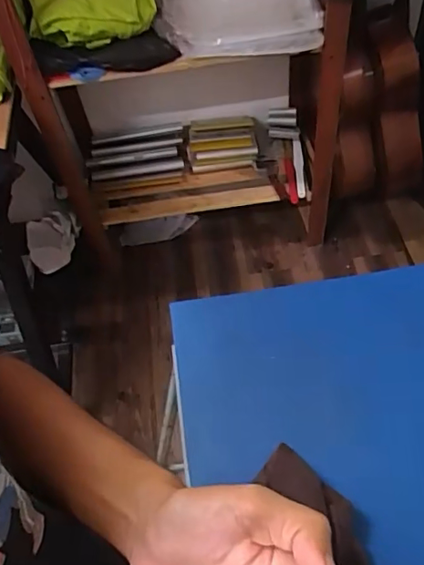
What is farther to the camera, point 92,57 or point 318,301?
point 92,57

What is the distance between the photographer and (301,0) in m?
1.230

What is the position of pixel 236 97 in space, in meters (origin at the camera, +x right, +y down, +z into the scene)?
(0.086, -0.651, 1.822)

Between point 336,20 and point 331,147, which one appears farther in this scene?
point 331,147

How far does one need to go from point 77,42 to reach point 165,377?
1049 mm

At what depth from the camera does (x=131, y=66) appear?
4.276 feet

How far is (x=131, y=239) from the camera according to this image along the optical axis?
2.055 meters

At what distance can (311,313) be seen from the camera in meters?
0.848

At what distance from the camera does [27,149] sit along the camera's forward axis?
160.9 centimetres

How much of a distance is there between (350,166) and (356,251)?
0.368 metres

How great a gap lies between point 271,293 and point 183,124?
3.783 ft

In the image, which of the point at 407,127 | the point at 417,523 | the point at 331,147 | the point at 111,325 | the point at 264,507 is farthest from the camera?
the point at 111,325

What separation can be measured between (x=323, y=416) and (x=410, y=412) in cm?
13.6

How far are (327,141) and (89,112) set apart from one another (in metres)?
0.960

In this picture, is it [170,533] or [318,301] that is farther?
[318,301]

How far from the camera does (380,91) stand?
1.418 m

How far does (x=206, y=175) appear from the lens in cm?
183.9

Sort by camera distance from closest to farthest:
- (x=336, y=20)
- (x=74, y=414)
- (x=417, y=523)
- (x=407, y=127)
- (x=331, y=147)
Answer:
1. (x=74, y=414)
2. (x=417, y=523)
3. (x=336, y=20)
4. (x=407, y=127)
5. (x=331, y=147)

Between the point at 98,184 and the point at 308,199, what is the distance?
28.95 inches

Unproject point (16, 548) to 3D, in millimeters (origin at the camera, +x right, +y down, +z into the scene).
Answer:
(-104, 141, 279)

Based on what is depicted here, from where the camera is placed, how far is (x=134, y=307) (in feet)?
6.206

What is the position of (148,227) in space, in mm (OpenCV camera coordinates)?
(-246, -213, 2007)

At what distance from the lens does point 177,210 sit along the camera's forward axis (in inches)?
69.33
